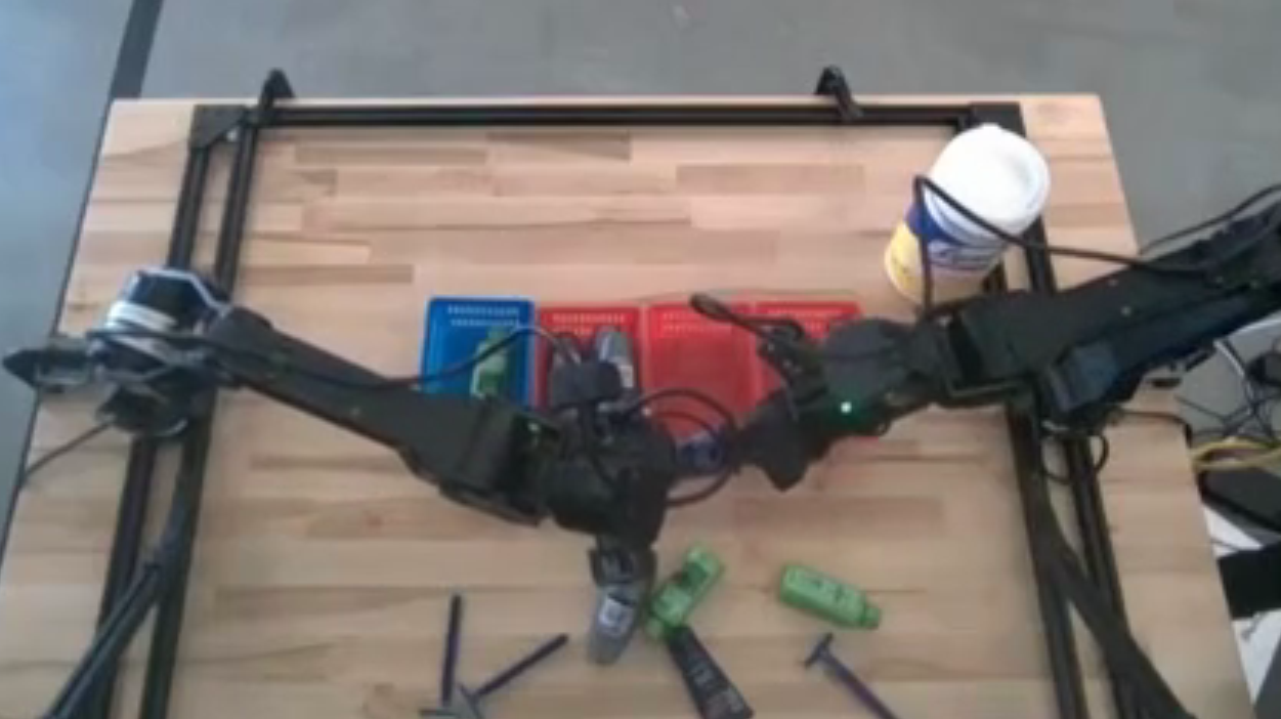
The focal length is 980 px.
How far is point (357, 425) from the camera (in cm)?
67.1
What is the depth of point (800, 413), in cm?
80.1
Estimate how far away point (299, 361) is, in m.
0.66
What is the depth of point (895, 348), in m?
0.70
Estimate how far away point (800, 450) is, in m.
0.76
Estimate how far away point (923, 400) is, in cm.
76.3
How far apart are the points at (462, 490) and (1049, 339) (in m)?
0.44
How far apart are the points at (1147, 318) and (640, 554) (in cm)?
41.5
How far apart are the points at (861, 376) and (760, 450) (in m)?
0.10
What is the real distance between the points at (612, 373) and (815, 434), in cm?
17.3
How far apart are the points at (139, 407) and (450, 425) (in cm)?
37.7
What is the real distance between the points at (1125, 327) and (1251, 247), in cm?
9.6
